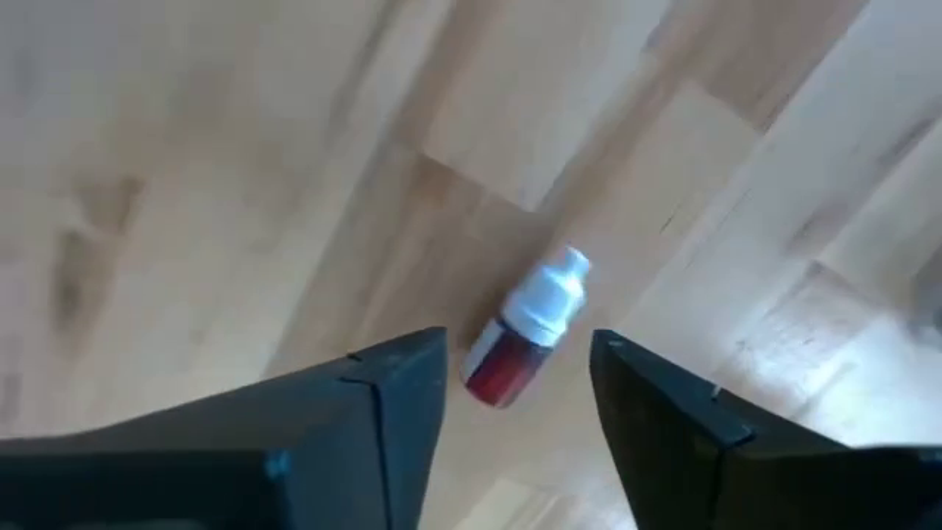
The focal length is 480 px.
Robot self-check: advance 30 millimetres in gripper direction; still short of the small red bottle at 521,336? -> nope
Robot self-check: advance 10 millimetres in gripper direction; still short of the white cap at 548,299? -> yep
